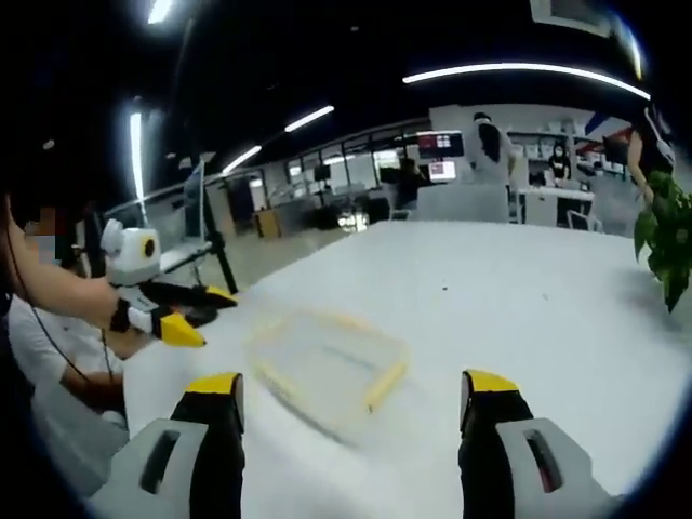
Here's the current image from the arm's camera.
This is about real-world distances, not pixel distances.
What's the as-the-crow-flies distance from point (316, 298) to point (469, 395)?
Roughly 42.7 centimeters.

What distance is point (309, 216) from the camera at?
The camera is 518.5 centimeters from point (309, 216).

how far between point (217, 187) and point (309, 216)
Estimated: 249.9 centimeters.

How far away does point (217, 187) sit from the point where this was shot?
Point (217, 187) sits about 474.3 centimeters away.

